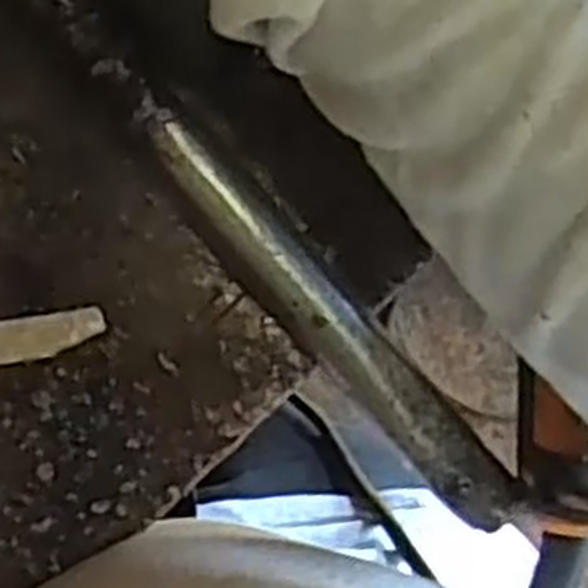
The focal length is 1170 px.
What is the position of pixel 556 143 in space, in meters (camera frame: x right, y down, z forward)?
(0.049, -0.028, 0.222)

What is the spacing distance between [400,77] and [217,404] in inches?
5.37

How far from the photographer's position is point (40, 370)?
330mm

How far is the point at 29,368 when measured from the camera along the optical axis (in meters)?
0.33

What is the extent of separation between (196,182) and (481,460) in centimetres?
11.4

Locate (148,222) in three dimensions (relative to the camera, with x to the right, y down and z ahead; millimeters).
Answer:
(-42, -21, 337)

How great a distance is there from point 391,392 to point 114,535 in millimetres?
89

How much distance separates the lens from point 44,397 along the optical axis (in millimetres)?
330

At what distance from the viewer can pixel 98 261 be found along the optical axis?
1.097 ft

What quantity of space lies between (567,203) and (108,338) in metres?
0.15

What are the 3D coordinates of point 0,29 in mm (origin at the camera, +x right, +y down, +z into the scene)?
(-83, -75, 326)

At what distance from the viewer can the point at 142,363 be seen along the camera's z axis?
33.5 cm

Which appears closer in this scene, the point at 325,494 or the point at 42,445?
the point at 42,445

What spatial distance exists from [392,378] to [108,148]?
4.12 inches

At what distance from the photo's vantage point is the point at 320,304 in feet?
1.08

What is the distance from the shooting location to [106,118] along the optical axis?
33.3 cm

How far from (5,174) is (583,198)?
0.17 meters

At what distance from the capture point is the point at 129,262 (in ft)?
1.10

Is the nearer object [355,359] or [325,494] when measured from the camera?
[355,359]

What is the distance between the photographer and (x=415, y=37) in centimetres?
22.9
